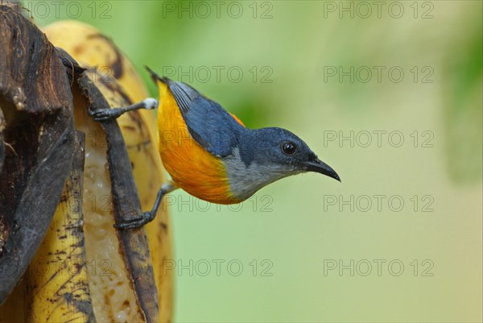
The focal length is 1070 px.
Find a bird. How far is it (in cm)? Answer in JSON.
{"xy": [215, 148], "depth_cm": 36.7}
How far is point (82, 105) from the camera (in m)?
0.285
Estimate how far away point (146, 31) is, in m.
0.286
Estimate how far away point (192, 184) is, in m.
0.365
